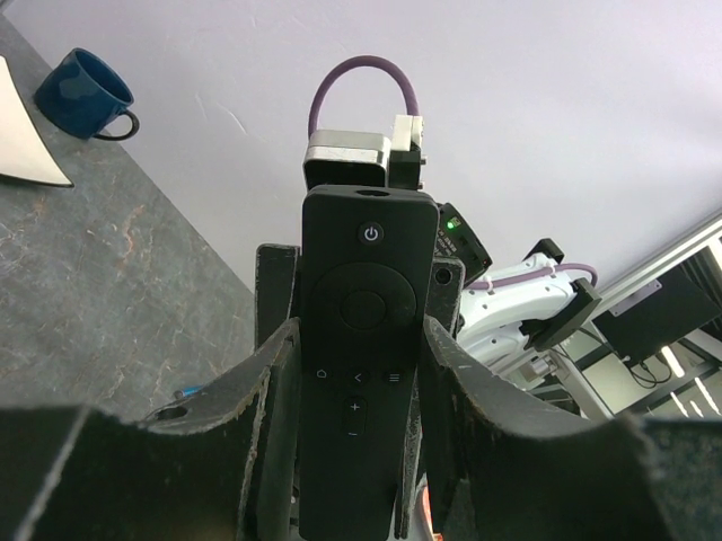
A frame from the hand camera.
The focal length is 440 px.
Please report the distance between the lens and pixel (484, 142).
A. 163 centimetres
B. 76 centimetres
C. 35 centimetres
B
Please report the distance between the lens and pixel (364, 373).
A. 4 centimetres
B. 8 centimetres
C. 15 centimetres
C
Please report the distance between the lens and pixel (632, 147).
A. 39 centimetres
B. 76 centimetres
B
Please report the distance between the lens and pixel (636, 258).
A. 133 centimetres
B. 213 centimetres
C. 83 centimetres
C
